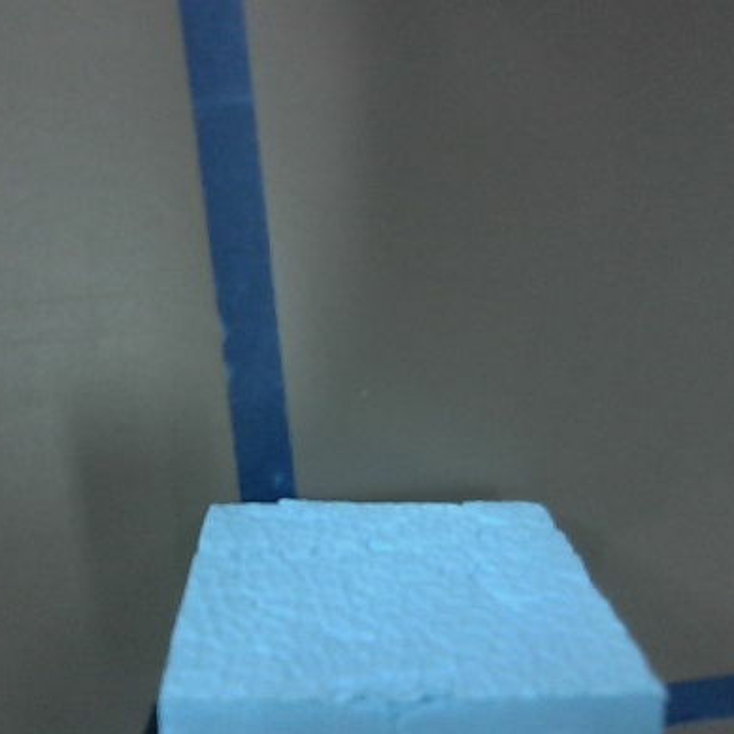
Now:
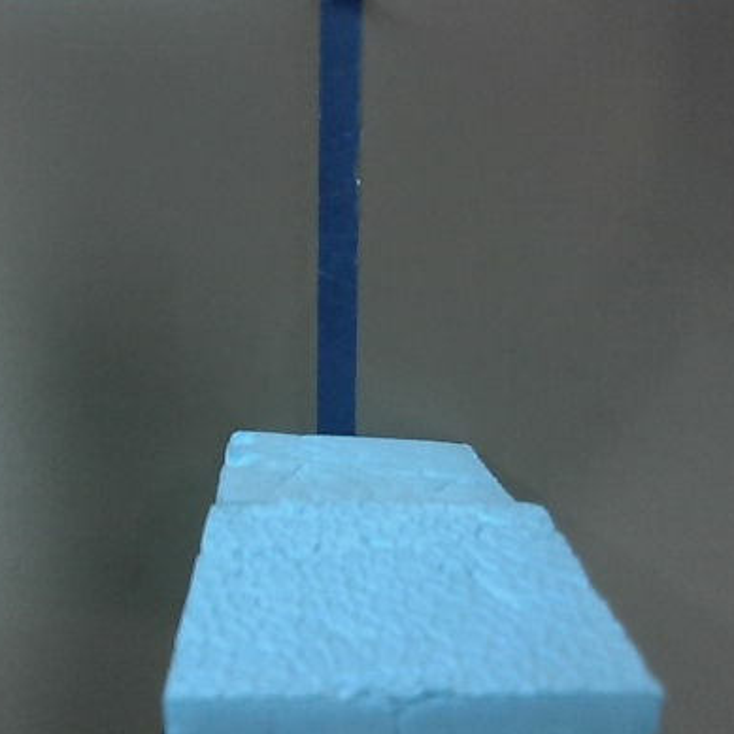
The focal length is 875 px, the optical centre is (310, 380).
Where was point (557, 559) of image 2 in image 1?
moved
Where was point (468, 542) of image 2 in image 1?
moved
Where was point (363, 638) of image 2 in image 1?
moved
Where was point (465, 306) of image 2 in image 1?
out of view
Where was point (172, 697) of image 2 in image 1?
moved
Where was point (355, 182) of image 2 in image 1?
out of view
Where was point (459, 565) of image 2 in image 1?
moved
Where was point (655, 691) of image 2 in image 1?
moved
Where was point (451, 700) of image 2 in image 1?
moved
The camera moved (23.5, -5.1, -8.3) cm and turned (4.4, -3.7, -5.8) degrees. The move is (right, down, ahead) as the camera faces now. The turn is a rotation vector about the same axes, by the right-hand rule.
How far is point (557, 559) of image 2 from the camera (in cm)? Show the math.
In image 1: it moved, so can't triangulate
Depth: about 15.4 cm
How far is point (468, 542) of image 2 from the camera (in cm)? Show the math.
In image 1: it moved, so can't triangulate
Depth: about 15.8 cm
